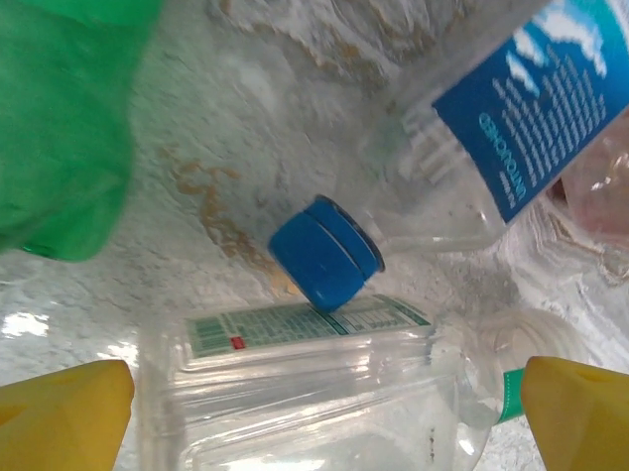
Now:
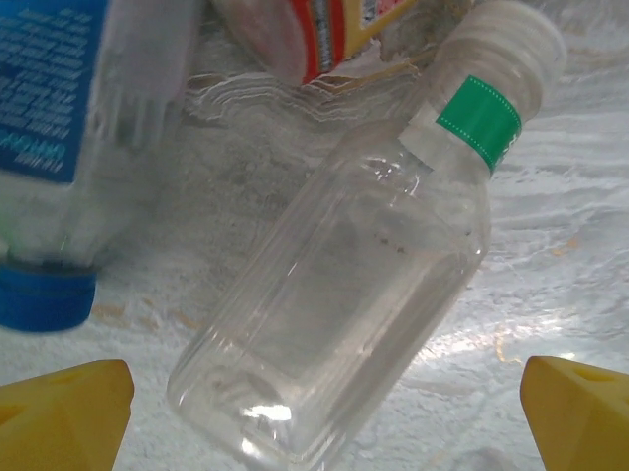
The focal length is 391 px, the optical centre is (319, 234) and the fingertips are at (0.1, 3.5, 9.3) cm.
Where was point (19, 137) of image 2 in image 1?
[512, 158]
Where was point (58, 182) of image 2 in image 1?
[501, 216]
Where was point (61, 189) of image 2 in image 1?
[500, 223]
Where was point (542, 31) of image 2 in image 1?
out of view
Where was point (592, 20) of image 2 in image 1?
out of view
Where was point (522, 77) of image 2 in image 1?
out of view
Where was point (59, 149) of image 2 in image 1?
[524, 192]
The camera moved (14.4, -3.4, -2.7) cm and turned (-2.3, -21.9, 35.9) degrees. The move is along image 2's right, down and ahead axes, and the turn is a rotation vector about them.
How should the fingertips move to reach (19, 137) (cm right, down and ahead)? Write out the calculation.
In image 1: (512, 158)
Lens distortion: small
Corrected for the turn = (512, 158) rotated by (2.3, 21.9, -35.9) degrees = (620, -66)
Disparity in x = 620 - 19 = 601 px
Pixels from centre = 620 - 319 = 301 px
Depth = (focal length * move right - pixels from centre * move ahead) / disparity = (391 * 14.4 - 301 * (-2.7)) / 601 = (5630.4 - (-812.7)) / 601 = 6443.1 / 601 = 10.7 cm
Right of the camera = (x - centre x) * depth / focal length = (19 - 319) * 10.7 / 391 = -8.2 cm
Down from the camera = (y - centre y) * depth / focal length = (137 - 234) * 10.7 / 391 = -2.7 cm
Offset = (right, down, depth) - fingertips = (-8.2, -2.7, 10.7) - (0.1, 3.5, 9.3) = (-8.3, -6.2, 1.4) cm
Is that point where the fingertips would close? no
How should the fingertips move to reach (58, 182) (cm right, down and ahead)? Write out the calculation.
In image 1: (501, 216)
Lens distortion: small
Corrected for the turn = (501, 216) rotated by (2.3, 21.9, -35.9) degrees = (654, 3)
Disparity in x = 654 - 58 = 596 px
Pixels from centre = 654 - 319 = 335 px
Depth = (focal length * move right - pixels from centre * move ahead) / disparity = (391 * 14.4 - 335 * (-2.7)) / 596 = (5630.4 - (-904.5)) / 596 = 6534.9 / 596 = 11.0 cm
Right of the camera ≈ -7.5 cm
Down from the camera ≈ -1.5 cm
Offset = (right, down, depth) - fingertips = (-7.5, -1.5, 11.0) - (0.1, 3.5, 9.3) = (-7.6, -5.0, 1.7) cm
Is that point where the fingertips would close? no
